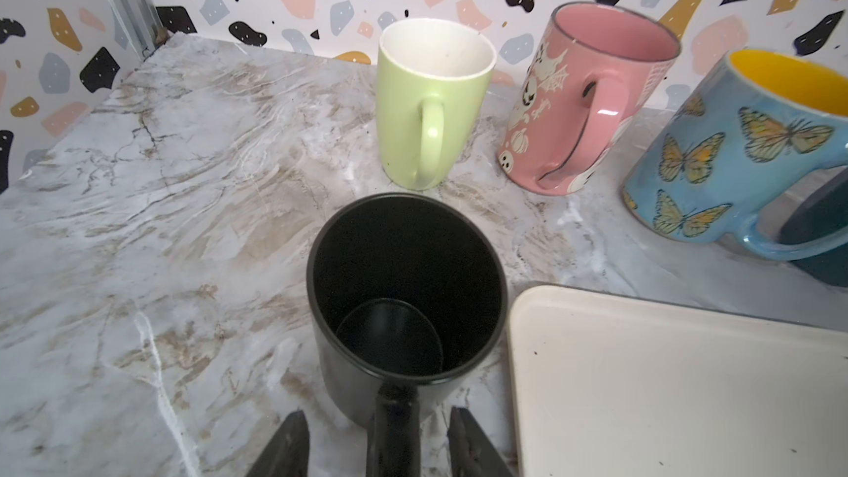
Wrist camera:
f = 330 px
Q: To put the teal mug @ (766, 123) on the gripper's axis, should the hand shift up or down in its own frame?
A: In gripper coordinates, pointing straight at the teal mug @ (766, 123) requires the gripper to move up.
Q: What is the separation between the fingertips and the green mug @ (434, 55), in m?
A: It measures 0.256 m.
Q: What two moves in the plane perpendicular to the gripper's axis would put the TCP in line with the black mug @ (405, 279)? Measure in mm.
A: The alignment correction needed for the black mug @ (405, 279) in the end effector's frame is 17 mm to the right and 21 mm down.
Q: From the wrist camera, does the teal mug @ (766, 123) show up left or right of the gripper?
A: Hmm, right.
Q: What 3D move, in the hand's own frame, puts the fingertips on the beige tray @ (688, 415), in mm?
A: Move the gripper 188 mm to the right, 89 mm down and 72 mm forward.
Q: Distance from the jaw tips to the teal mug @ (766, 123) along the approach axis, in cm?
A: 14.9 cm along the approach axis.
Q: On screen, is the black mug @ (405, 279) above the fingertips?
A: Yes.
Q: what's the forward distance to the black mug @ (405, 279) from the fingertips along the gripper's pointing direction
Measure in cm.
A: I'd say 10.9 cm.
